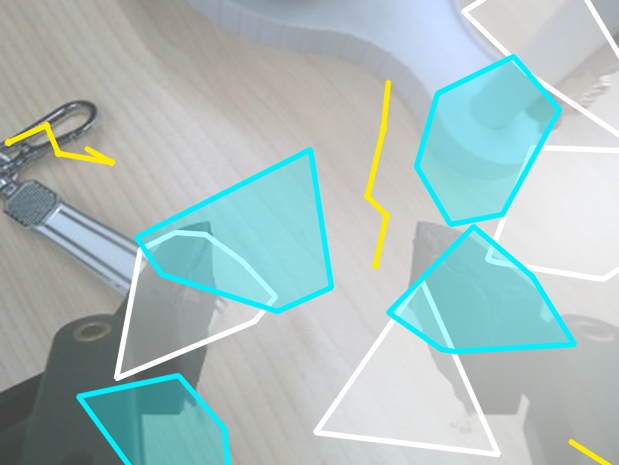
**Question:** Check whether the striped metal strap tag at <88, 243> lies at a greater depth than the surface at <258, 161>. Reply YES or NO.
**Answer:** NO.

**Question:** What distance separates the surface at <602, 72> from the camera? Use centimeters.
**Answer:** 15.8

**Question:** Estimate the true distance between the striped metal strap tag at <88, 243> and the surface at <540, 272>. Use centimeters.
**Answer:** 18.8

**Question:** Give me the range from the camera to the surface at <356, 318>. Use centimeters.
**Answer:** 16.9

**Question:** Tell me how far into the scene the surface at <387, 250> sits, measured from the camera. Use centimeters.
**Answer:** 18.1

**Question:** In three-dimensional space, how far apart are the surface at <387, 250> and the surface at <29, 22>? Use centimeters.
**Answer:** 18.7

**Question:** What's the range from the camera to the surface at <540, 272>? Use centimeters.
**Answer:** 19.3

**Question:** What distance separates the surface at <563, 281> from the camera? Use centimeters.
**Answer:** 19.4

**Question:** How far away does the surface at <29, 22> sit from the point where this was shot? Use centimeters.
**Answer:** 17.8

